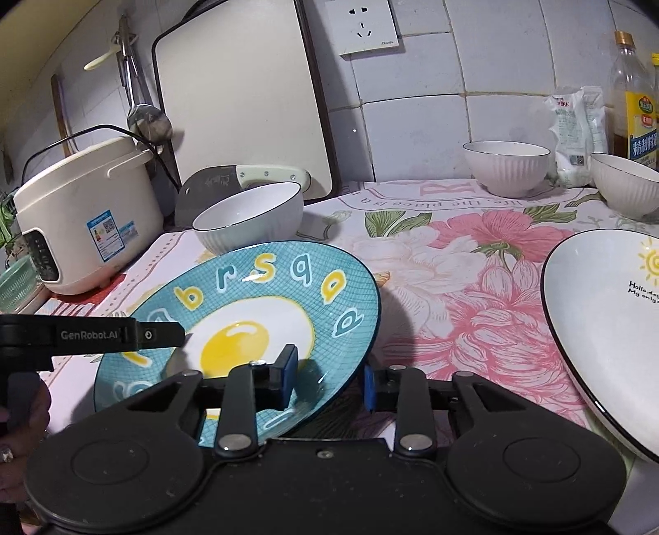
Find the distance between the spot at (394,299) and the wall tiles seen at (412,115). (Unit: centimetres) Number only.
30.4
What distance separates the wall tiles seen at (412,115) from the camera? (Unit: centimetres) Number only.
37.1
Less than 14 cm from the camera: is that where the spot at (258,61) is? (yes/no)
No.
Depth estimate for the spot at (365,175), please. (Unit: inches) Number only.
17.4
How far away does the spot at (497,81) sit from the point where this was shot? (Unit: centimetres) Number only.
30.3
